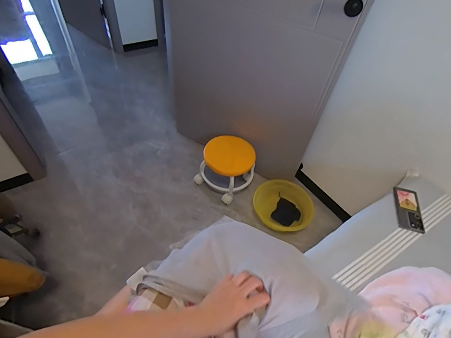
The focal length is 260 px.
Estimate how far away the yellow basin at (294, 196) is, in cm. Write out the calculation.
Edges: (252, 205), (313, 205)
Actual size ≈ 30.8 cm
Size in pixels = 313 - 252 = 61 px
Depth = focal length · actual size / size in pixels = 260 · 30.8 / 61 = 131.3 cm
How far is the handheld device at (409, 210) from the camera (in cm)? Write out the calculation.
Edges: (394, 187), (424, 233)
Actual size ≈ 17.7 cm
Size in pixels = √((424 - 394)² + (233 - 187)²) = 55 px
Depth = focal length · actual size / size in pixels = 260 · 17.7 / 55 = 83.7 cm
